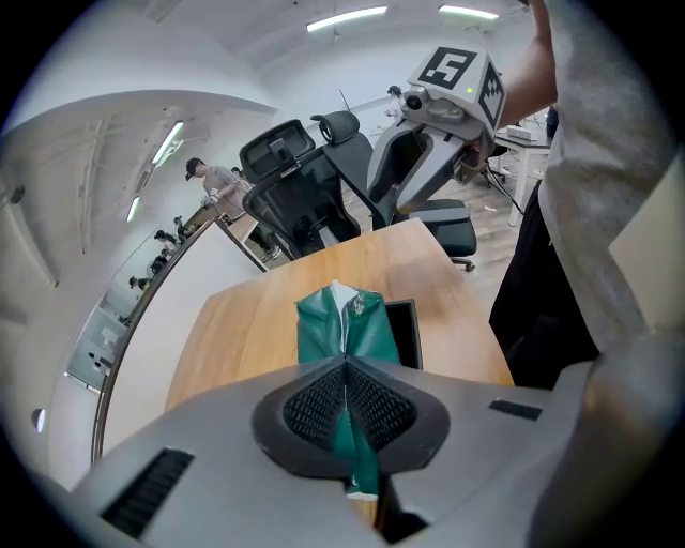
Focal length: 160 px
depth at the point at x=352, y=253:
0.448 m.
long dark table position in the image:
Not in frame.
